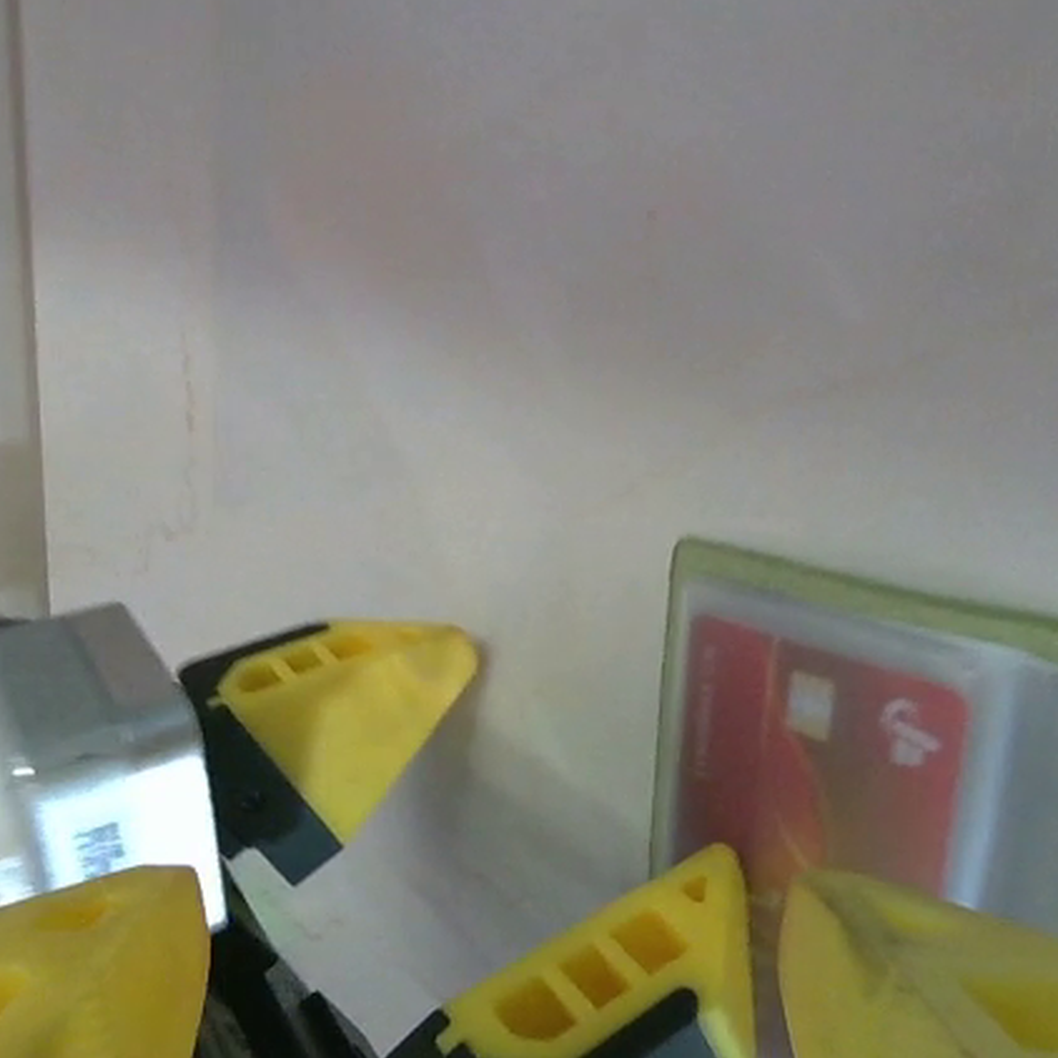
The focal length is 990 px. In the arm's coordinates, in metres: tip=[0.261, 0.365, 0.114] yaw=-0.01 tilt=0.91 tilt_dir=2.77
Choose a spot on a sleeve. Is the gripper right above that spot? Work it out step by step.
Sleeve: pixel (826, 748)
Going straight down, the gripper lands at: (949, 713)
Error right in the image ≈ -0.021 m
Error up in the image ≈ -0.012 m
Image right, in the arm's axes = (cos(yaw), sin(yaw)) = (cos(-0.01), sin(-0.01)) = (1.000, -0.010)
Image up, in the arm's axes = (-sin(yaw), cos(yaw)) = (0.010, 1.000)
Move = error right * image right + error up * image up = -0.021 * (1.000, -0.010) + (-0.012) * (0.010, 1.000) = (-0.021, -0.012) m
Goal = tip + move = (0.261, 0.365) + (-0.021, -0.012) = (0.240, 0.353) m
Distance to move = sqrt((-0.021)^2 + (-0.012)^2) = 0.024 m
Lined up (within 0.02 m)? 0.024 >= 0.02, so no
